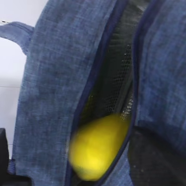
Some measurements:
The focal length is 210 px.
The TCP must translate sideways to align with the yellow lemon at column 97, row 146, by 0.02 metres right.
